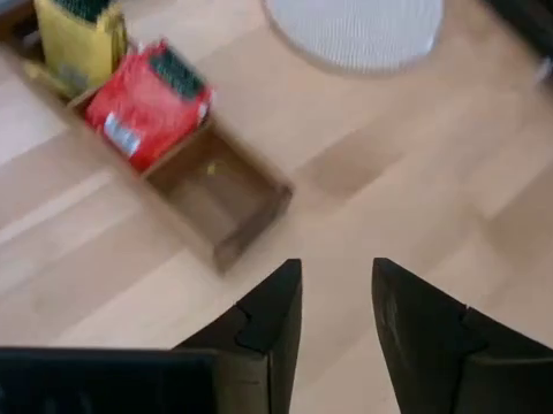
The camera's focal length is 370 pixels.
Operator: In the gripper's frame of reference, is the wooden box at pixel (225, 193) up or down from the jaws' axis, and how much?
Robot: Down by 36 mm.
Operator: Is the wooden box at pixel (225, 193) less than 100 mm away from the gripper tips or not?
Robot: Nope.
